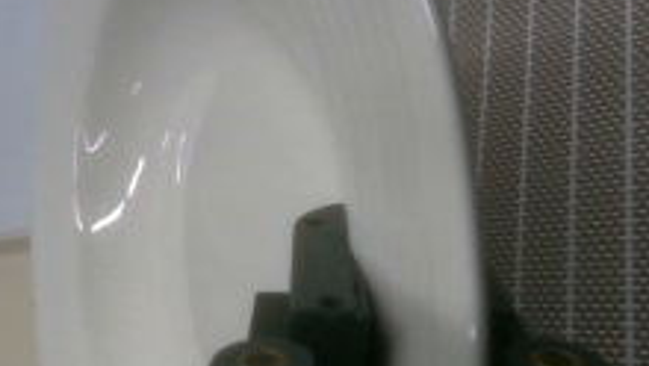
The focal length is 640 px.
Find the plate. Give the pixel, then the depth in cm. <255, 154>, 16.8 cm
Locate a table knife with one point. table knife not found
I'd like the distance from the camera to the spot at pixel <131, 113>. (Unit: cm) 20.6 cm
